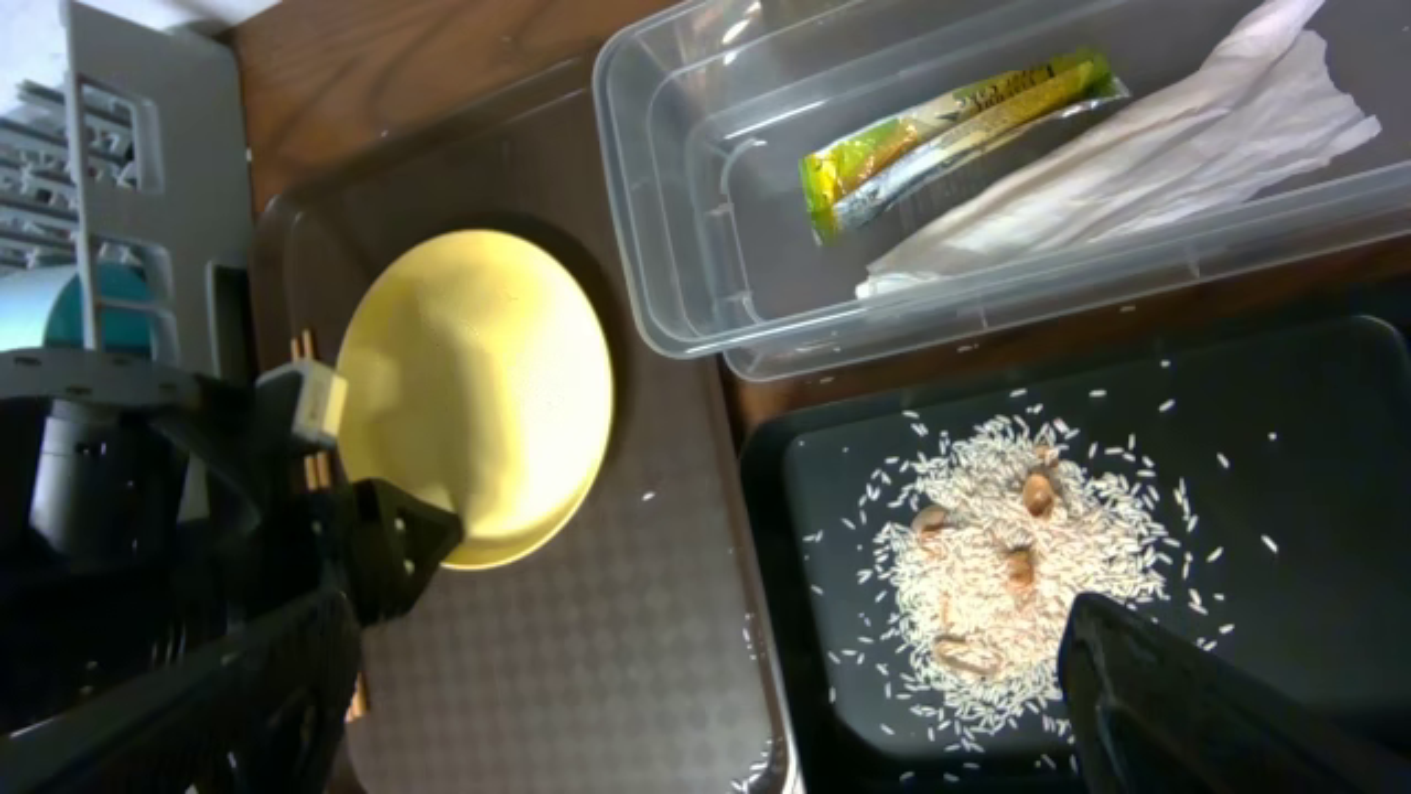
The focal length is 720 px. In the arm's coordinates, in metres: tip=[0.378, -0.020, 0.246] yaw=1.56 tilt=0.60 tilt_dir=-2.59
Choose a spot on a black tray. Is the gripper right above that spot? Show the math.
Black tray: at (1306, 382)
Where the gripper would land: (887, 504)
Gap right in the image ~ 0.160 m
Gap up in the image ~ 0.054 m
Image right, in the arm's axes = (cos(yaw), sin(yaw)) = (cos(1.56), sin(1.56)) = (0.011, 1.000)
Image up, in the arm's axes = (-sin(yaw), cos(yaw)) = (-1.000, 0.011)
Move = gap right * image right + gap up * image up = 0.160 * (0.011, 1.000) + 0.054 * (-1.000, 0.011) = (-0.052, 0.161) m
Target = tip + move = (0.378, -0.020) + (-0.052, 0.161) = (0.326, 0.141) m
Distance to move = sqrt((-0.052)**2 + 0.161**2) = 0.169 m
Lined up (within 0.02 m)? 0.169 >= 0.02, so no
